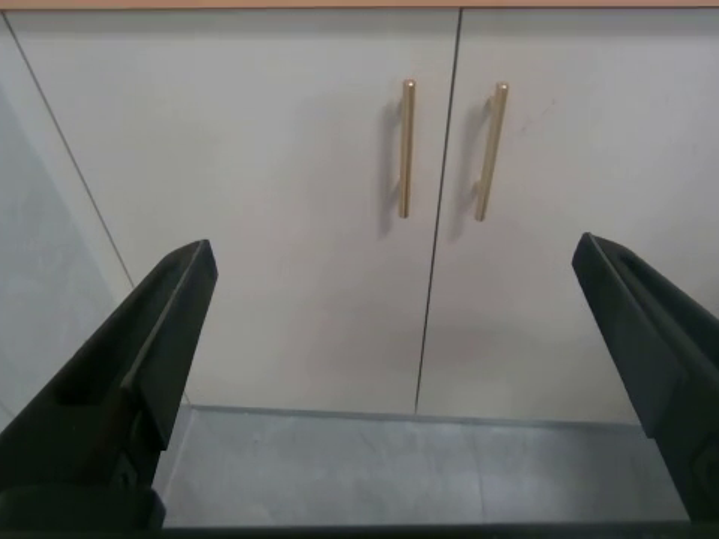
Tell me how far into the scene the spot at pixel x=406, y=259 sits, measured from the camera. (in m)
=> It's 0.574 metres away.
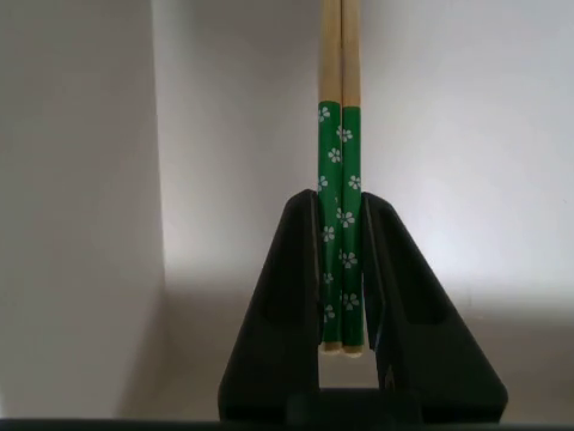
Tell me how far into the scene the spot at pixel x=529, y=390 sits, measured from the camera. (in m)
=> It's 0.266 metres away.
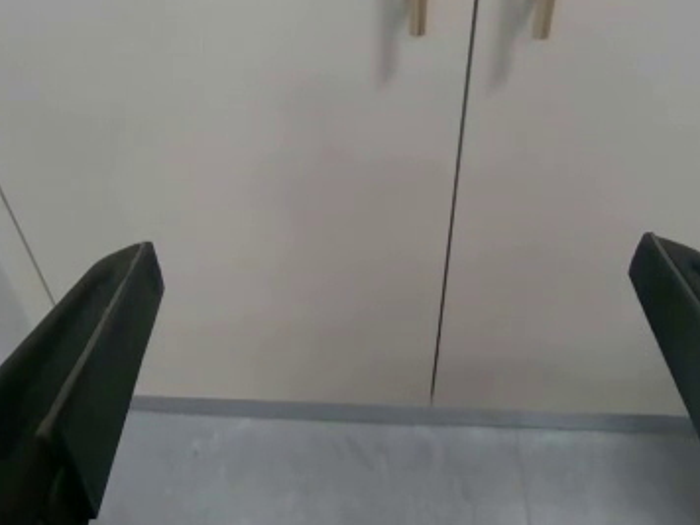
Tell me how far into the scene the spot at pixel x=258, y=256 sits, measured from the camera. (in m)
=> It's 0.579 metres away.
